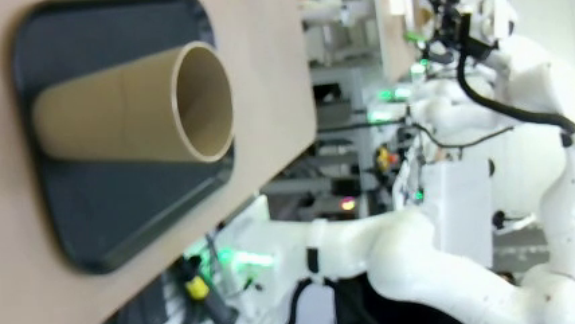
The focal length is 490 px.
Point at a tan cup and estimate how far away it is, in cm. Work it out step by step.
Location: (133, 117)
Edges: (133, 61), (133, 160)
Size in the image = 160 - 61 = 99 px
Physical size ≈ 7.3 cm
Distance from the camera = focal length * physical size / size in the image = 490 * 7.3 / 99 = 36.1 cm
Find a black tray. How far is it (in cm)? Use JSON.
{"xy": [114, 210], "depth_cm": 48.5}
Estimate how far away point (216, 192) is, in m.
0.642
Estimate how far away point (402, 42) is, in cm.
241.8
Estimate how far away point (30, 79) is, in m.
0.388
